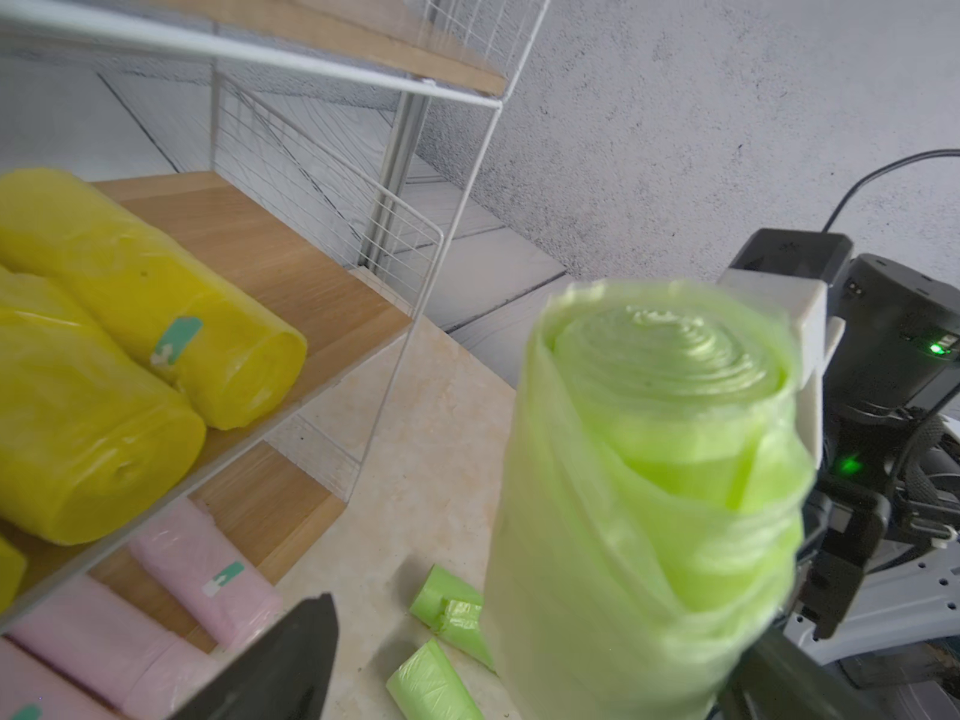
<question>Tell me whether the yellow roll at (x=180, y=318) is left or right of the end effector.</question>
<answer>left</answer>
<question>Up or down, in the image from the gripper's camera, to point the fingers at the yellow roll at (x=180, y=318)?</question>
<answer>up</answer>
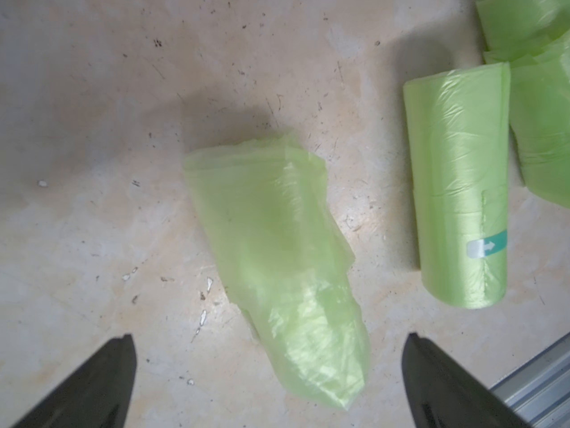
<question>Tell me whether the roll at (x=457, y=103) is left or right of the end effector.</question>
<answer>right</answer>
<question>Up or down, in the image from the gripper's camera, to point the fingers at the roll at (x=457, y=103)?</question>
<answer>up</answer>
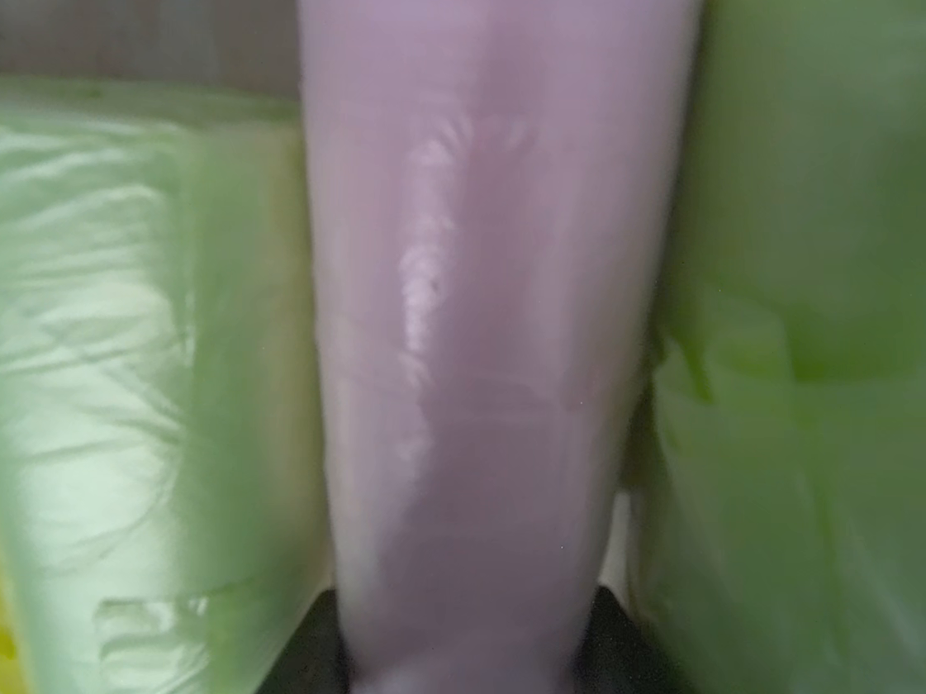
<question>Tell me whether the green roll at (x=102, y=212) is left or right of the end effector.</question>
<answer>left</answer>
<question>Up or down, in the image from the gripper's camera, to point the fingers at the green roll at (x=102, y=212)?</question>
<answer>up</answer>
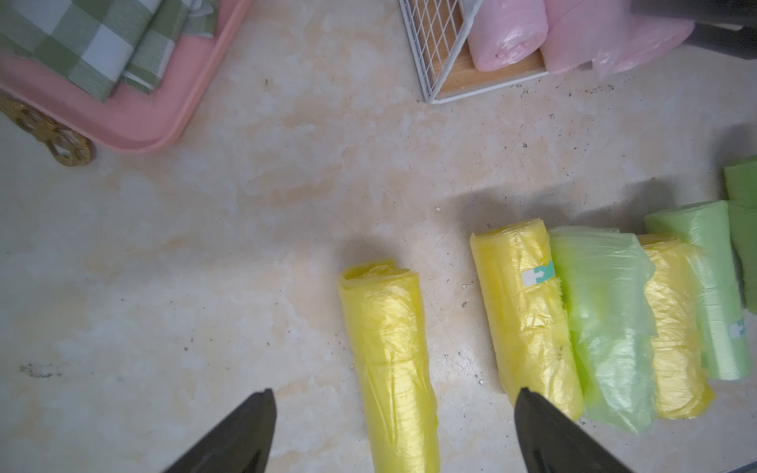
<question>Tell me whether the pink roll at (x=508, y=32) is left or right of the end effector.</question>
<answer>right</answer>
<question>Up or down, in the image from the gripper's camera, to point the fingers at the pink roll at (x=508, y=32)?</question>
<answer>up</answer>
